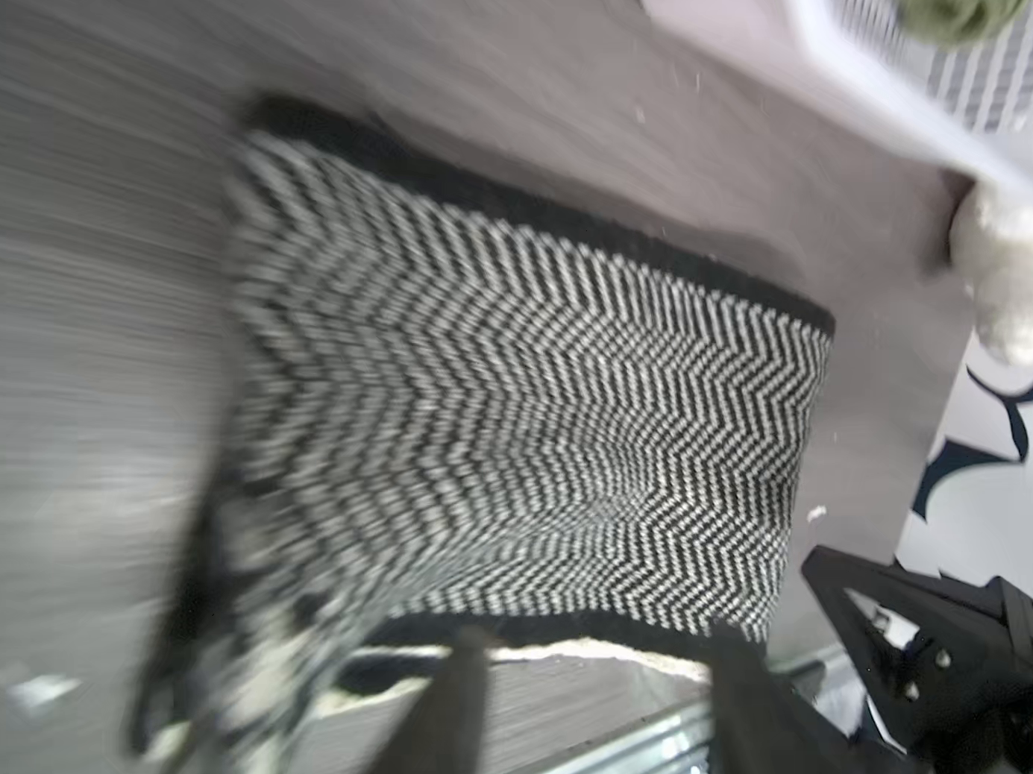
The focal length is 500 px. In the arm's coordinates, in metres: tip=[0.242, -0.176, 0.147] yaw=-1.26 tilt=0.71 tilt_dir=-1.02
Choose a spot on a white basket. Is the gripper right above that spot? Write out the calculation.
White basket: at (790, 10)
Going straight down, the gripper lands at: (377, 443)
Error right in the image: about 0.093 m
Error up in the image: about 0.122 m
Image right, in the arm's axes = (cos(yaw), sin(yaw)) = (cos(-1.26), sin(-1.26)) = (0.306, -0.952)
Image up, in the arm's axes = (-sin(yaw), cos(yaw)) = (0.952, 0.306)
Move = error right * image right + error up * image up = 0.093 * (0.306, -0.952) + 0.122 * (0.952, 0.306) = (0.145, -0.051) m
Target = tip + move = (0.242, -0.176) + (0.145, -0.051) = (0.387, -0.227) m
Length of the move = sqrt(0.145^2 + (-0.051)^2) = 0.154 m
Lined up (within 0.02 m)? 0.154 >= 0.02, so no
